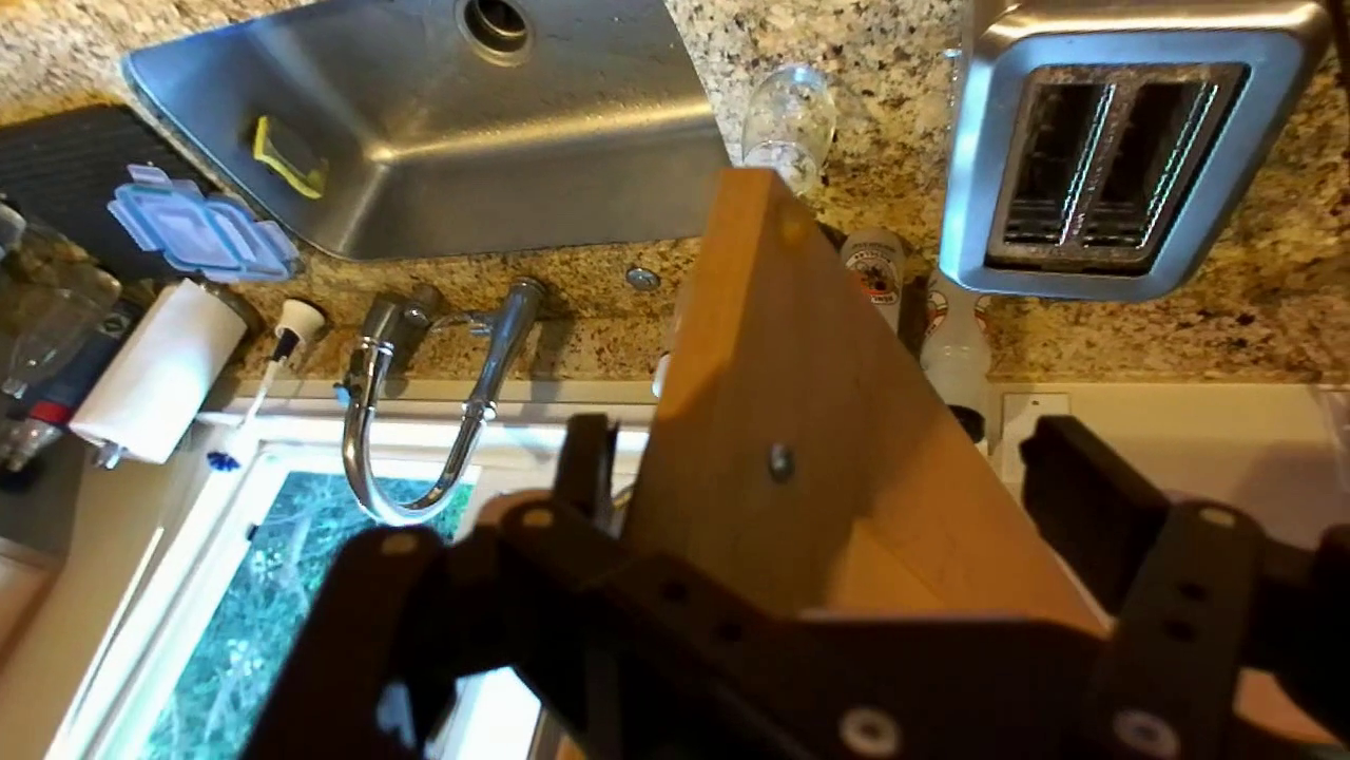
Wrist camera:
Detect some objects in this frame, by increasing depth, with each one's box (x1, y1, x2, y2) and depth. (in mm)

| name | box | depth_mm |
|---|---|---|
| silver toaster | [940, 0, 1331, 301] | 520 |
| clear drinking glass | [741, 63, 837, 195] | 774 |
| clear bottle | [920, 270, 991, 453] | 839 |
| clear bottle | [841, 228, 907, 335] | 863 |
| yellow sponge | [252, 115, 329, 200] | 1139 |
| black drying mat | [0, 106, 213, 282] | 1145 |
| clear plastic container lid | [108, 165, 300, 283] | 1158 |
| chrome faucet | [342, 278, 545, 526] | 1263 |
| stainless steel sink | [126, 0, 728, 260] | 1288 |
| white paper towel roll | [70, 280, 247, 463] | 1368 |
| clear drinking glass | [0, 264, 120, 399] | 1391 |
| white dish brush | [207, 299, 326, 472] | 1413 |
| clear bottle | [3, 418, 64, 472] | 1442 |

